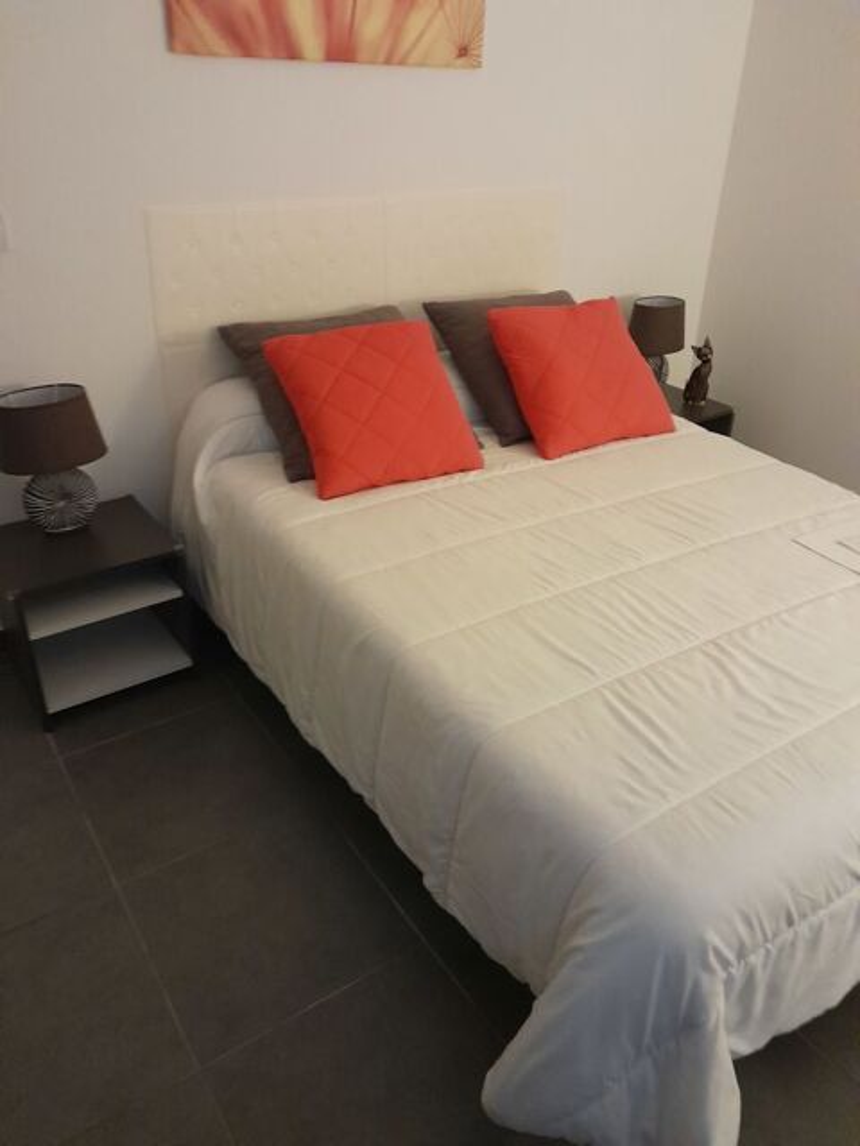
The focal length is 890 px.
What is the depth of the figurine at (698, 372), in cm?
334.1
